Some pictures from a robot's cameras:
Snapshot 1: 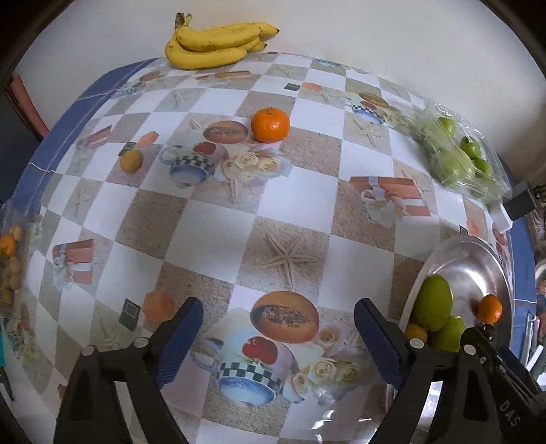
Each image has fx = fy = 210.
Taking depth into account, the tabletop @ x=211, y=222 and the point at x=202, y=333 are 9 cm apart.
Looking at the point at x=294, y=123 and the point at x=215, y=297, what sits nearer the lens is the point at x=215, y=297.
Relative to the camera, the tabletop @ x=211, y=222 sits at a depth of 18 cm.
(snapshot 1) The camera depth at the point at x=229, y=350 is 14 cm.
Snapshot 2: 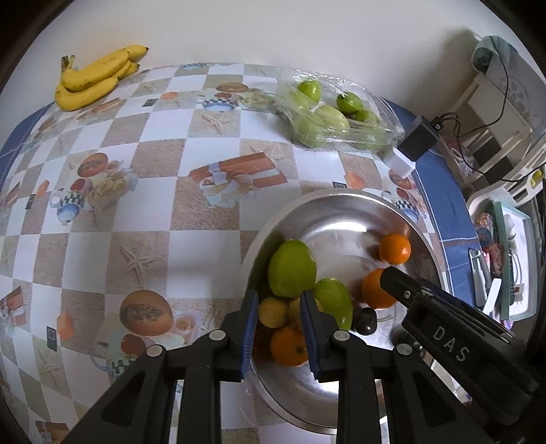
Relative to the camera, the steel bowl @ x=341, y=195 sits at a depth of 20 cm.
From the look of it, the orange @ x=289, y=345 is 14 cm from the camera.
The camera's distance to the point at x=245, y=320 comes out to 9 cm.
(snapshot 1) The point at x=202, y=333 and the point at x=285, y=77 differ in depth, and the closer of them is the point at x=202, y=333.
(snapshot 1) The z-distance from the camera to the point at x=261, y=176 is 19 cm.
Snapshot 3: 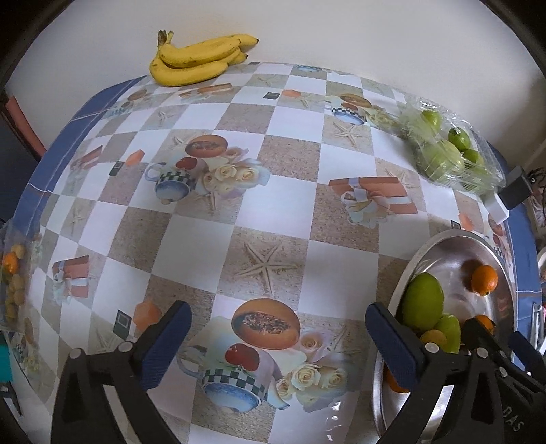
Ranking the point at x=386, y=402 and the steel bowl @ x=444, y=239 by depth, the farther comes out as the steel bowl @ x=444, y=239.
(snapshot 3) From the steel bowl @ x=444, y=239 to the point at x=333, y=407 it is 18 cm.
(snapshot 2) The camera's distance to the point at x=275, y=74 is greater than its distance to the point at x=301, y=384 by 16 cm.
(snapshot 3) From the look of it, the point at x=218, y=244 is 18 cm from the camera.
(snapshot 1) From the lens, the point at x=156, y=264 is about 16 cm away.
